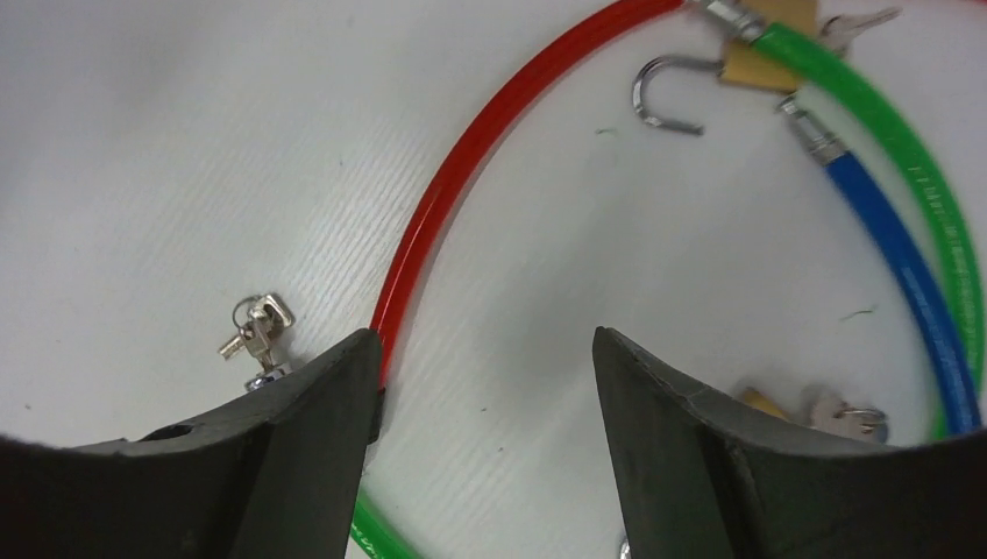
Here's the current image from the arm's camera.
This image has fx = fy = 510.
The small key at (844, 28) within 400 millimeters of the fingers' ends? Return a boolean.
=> true
